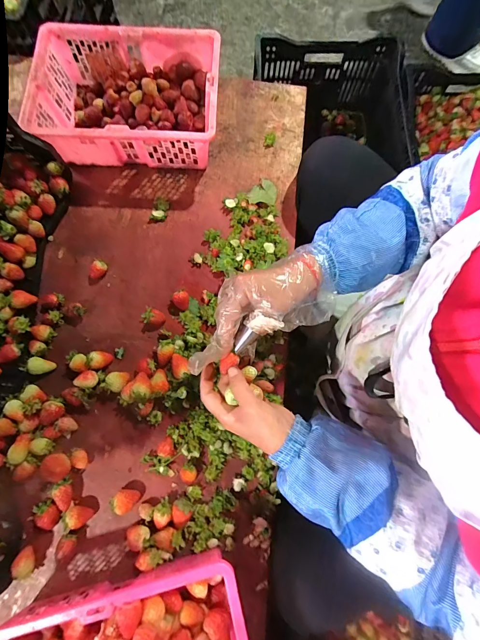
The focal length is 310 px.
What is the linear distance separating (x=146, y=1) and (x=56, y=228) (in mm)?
1181

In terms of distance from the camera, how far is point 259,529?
0.40 m

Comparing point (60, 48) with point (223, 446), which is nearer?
point (223, 446)

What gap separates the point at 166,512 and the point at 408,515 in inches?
10.88

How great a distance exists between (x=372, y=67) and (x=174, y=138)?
31.29 inches

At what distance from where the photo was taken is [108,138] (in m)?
0.46

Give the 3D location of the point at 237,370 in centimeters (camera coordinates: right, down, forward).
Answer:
(-0.3, 5.7, 35.6)

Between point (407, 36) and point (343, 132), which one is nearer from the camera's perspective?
point (343, 132)

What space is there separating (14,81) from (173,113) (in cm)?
32.9

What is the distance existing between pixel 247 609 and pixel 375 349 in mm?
366

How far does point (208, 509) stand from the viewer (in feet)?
1.32

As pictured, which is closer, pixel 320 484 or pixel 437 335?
pixel 437 335

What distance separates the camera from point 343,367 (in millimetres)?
466

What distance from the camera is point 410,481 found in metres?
0.31

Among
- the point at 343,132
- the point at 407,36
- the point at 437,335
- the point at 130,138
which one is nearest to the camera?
the point at 437,335

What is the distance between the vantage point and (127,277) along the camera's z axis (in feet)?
1.59

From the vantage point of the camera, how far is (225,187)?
0.52 metres

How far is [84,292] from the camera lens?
1.572 feet

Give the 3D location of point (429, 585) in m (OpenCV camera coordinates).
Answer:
(0.164, 0.231, 0.272)

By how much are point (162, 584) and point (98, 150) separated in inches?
22.58

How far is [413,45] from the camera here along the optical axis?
114.8 cm

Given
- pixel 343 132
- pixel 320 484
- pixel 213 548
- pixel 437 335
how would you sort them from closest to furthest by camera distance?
pixel 437 335 < pixel 320 484 < pixel 213 548 < pixel 343 132

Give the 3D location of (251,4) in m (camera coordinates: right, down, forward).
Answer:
(0.040, -1.123, 1.110)
